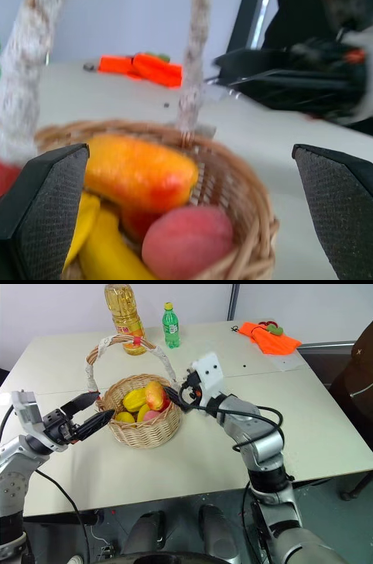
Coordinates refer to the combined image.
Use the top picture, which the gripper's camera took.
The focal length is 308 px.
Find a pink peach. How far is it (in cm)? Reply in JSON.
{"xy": [188, 242], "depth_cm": 19.7}
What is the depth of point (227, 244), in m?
0.201
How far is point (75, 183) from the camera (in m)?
0.091
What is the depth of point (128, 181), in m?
0.218
